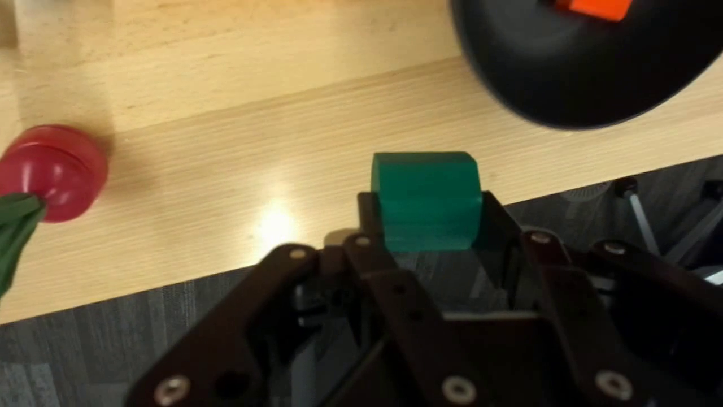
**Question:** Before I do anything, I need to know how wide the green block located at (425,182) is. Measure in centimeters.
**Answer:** 3.7 centimeters.

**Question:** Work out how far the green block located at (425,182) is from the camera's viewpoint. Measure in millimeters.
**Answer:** 148 millimeters.

